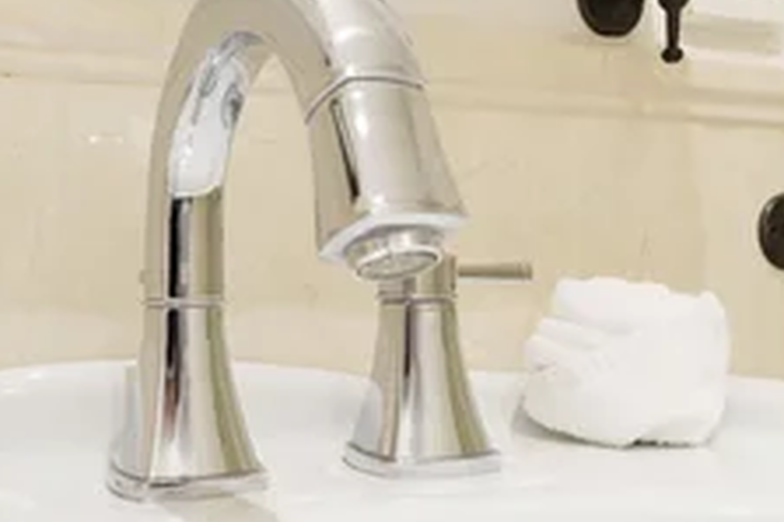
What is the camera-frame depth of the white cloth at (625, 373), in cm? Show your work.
Edge pixels: (523, 363), (730, 363)
Actual size across the line of sight ≈ 10.6 cm
Size in the image = 730 − 523 = 207 px
Focal length ≈ 1130 px
Depth = focal length × actual size / size in the image = 1130 × 10.6 / 207 = 57.9 cm
